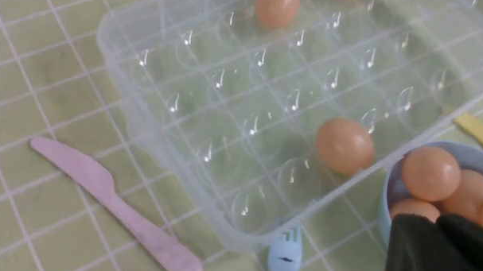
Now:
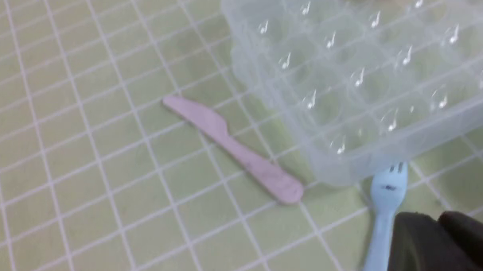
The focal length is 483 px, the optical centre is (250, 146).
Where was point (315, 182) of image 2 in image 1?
[213, 255]
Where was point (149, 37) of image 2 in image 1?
[8, 52]
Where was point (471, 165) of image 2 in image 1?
[360, 238]
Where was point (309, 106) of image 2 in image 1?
[205, 159]
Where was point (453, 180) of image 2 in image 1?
[344, 253]
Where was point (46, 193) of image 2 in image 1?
out of view
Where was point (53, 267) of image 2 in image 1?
out of view
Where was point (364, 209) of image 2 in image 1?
out of view
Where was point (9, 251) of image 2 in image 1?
out of view
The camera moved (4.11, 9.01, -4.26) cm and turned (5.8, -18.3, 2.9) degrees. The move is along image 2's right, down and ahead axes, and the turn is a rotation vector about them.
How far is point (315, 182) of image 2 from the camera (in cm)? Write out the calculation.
In image 1: (213, 255)
Lens distortion: small
Without the rotation = (213, 255) rotated by (-5.8, 18.3, -2.9) degrees = (378, 310)
Parallax in y = 310 - 182 = 128 px
Pixels from centre = 310 - 146 = 164 px
Depth = (focal length * move down - pixels from centre * move ahead) / parallax = (483 * 9.01 - 164 * (-4.26)) / 128 = (4351.83 - (-698.64)) / 128 = 5050.47 / 128 = 39.5 cm
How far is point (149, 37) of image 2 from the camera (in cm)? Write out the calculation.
In image 1: (8, 52)
Lens distortion: small
Without the rotation = (8, 52) rotated by (-5.8, 18.3, -2.9) degrees = (179, 116)
Parallax in y = 116 - 37 = 79 px
Pixels from centre = 116 - 146 = -30 px
Depth = (focal length * move down - pixels from centre * move ahead) / parallax = (483 * 9.01 - (-30) * (-4.26)) / 79 = (4351.83 - 127.8) / 79 = 4224.03 / 79 = 53.5 cm
